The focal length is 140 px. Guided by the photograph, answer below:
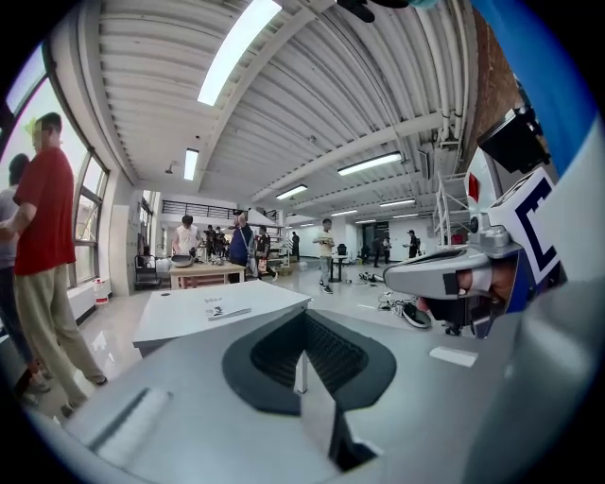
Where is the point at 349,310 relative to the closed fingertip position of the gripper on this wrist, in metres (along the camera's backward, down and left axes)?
(-2.080, 1.146, -0.799)

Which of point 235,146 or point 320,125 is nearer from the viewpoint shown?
point 320,125

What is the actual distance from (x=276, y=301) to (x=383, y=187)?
4.701 meters

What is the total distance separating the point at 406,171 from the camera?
9.551 ft

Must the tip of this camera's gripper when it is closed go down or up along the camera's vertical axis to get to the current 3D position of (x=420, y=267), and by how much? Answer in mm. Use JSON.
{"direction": "up", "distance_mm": 26}

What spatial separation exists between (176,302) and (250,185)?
4.133 m

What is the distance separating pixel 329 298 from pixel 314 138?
305.5 cm

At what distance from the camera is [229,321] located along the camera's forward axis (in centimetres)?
47.4

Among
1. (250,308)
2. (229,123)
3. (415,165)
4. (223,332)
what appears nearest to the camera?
(223,332)

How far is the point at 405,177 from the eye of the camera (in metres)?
3.080

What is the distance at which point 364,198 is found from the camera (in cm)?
499.5

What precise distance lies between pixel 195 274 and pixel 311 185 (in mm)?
3772

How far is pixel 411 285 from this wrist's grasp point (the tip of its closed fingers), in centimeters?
10.4

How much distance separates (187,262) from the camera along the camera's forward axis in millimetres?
1727

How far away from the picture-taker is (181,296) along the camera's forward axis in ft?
2.138

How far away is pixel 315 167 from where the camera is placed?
2.848 metres

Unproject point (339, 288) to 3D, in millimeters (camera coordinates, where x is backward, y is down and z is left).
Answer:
(-3398, 1237, -962)

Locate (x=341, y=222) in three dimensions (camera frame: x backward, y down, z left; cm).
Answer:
(-595.6, -73.0, -172.9)

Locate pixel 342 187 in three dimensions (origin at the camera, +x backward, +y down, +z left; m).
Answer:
(-4.287, -1.655, -1.311)

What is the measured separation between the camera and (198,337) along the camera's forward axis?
1.213ft

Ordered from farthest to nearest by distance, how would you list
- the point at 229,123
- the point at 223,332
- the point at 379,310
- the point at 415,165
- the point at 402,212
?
the point at 402,212, the point at 415,165, the point at 379,310, the point at 229,123, the point at 223,332

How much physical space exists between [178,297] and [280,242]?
4.763 meters

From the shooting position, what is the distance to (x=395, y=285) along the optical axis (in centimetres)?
13.5

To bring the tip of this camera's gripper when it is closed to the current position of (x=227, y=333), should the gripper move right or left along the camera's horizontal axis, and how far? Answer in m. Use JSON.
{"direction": "left", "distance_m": 0.289}

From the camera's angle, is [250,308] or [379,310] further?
[379,310]

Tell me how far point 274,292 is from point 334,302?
6.776 ft

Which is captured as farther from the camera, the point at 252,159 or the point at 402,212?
the point at 402,212
